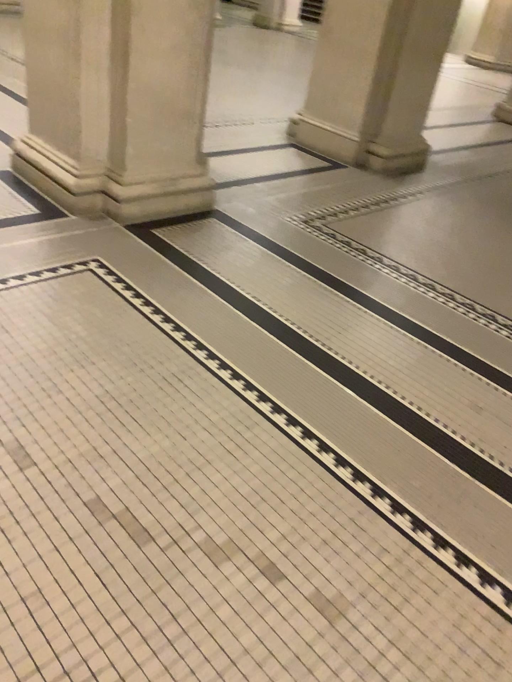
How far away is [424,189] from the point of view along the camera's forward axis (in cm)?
486

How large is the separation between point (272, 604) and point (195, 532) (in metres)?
0.30

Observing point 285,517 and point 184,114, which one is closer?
point 285,517

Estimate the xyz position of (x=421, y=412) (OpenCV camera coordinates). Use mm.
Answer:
(662, 316, 2258)

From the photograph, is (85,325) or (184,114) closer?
(85,325)

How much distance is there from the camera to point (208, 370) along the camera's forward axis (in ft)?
7.51

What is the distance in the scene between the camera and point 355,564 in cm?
164

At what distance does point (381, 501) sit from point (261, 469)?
1.33ft

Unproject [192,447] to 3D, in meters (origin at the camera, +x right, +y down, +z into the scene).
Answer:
(-0.21, 0.39, 1.92)

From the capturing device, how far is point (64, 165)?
3398 mm

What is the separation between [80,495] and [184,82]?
2.47 meters

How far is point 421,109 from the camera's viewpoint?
4.91 meters

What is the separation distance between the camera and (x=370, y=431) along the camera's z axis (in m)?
2.12

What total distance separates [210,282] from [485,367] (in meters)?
1.38

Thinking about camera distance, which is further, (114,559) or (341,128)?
(341,128)

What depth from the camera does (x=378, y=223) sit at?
3984 mm

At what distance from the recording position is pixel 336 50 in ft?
15.8

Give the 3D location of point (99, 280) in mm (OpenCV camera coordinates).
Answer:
(-758, -261, 2746)

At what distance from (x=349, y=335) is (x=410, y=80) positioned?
121 inches

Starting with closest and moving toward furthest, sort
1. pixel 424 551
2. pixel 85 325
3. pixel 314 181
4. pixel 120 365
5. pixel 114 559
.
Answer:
pixel 114 559 → pixel 424 551 → pixel 120 365 → pixel 85 325 → pixel 314 181

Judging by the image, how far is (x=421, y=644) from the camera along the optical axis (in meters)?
1.47

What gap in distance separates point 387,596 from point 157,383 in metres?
1.09

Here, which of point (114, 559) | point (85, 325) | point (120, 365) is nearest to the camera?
point (114, 559)
